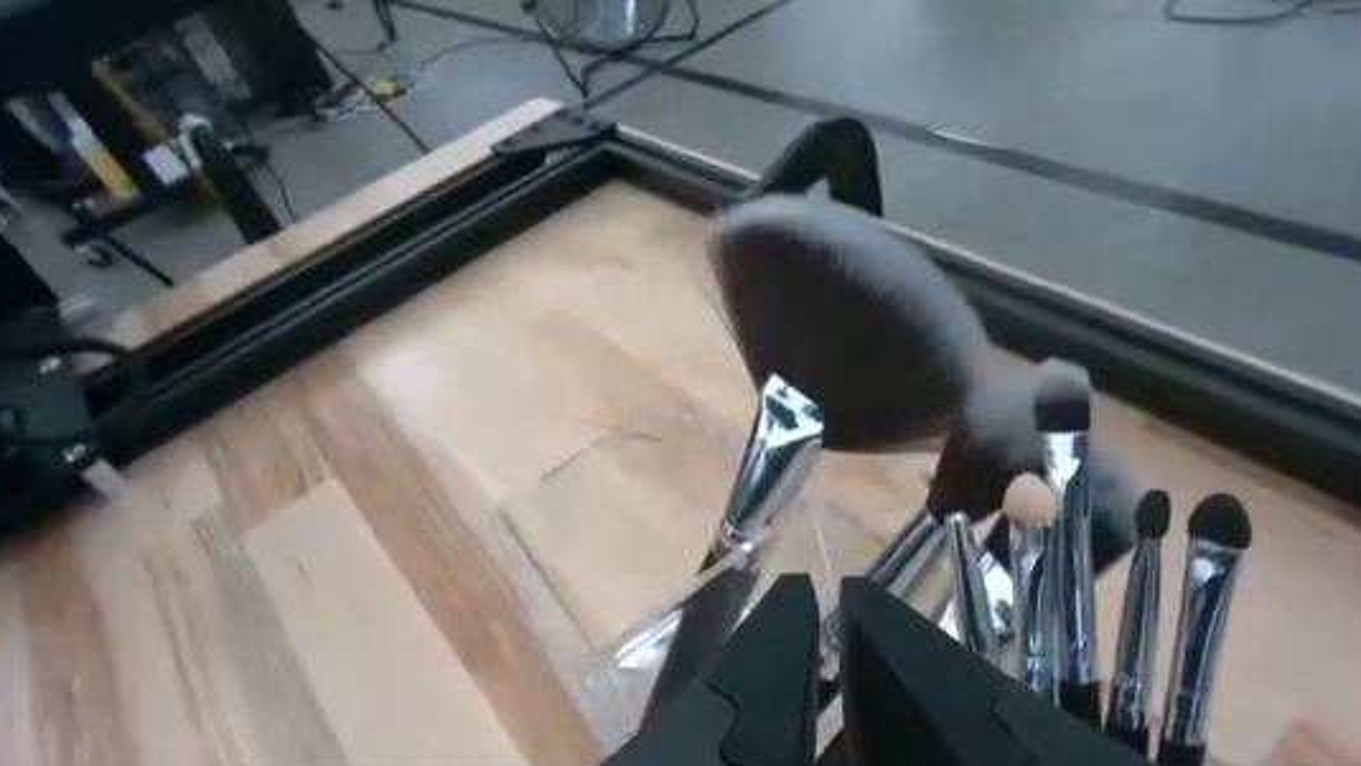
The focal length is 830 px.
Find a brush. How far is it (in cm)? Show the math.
Location: (853, 319)
Endpoints: (781, 376), (908, 244)
Apparent size = √((908 − 781)² + (376 − 244)²) = 183 px
Physical size ≈ 3.7 cm
Depth = focal length × physical size / apparent size = 830 × 3.7 / 183 = 16.8 cm
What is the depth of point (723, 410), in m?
0.330
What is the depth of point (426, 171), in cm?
54.3
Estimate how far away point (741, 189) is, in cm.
41.9
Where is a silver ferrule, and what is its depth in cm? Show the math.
Location: (1209, 561)
Endpoints: (1177, 743), (1215, 545)
Apparent size = √((1215 − 1177)² + (743 − 545)²) = 202 px
Physical size ≈ 2.9 cm
Depth = focal length × physical size / apparent size = 830 × 2.9 / 202 = 11.9 cm
